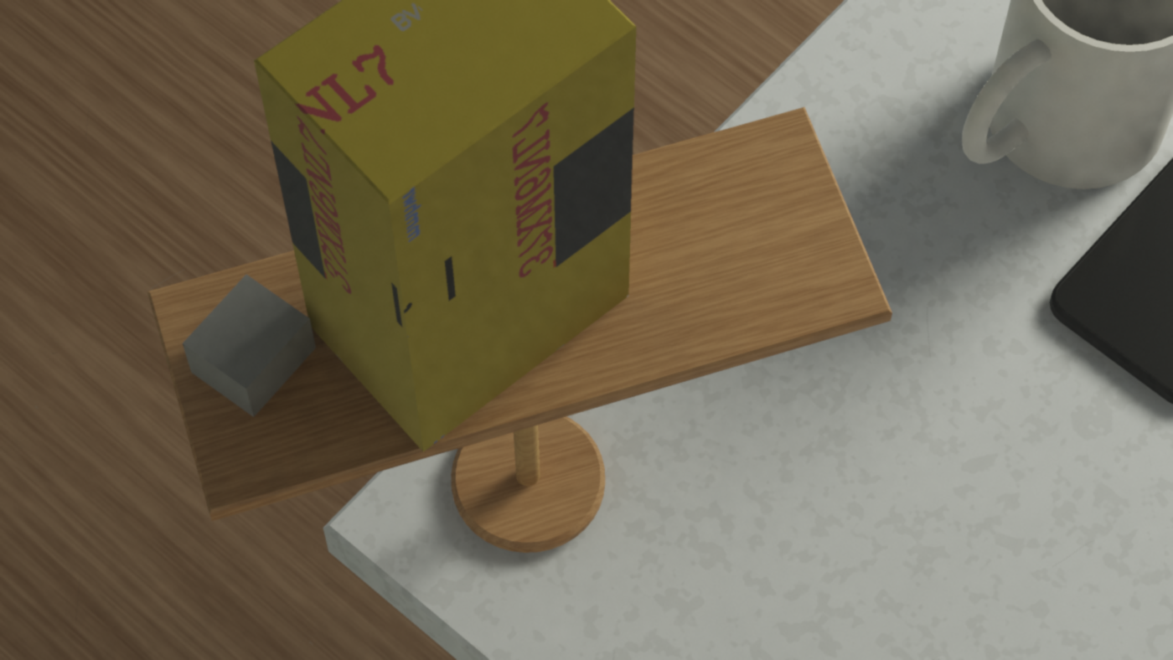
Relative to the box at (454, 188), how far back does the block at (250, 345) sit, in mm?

It's 125 millimeters farther away.

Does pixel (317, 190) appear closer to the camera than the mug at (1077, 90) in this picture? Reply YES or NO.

YES

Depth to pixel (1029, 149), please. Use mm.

Looks like 1117 millimeters.

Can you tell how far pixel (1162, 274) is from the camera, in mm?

Maybe 1101 millimeters.

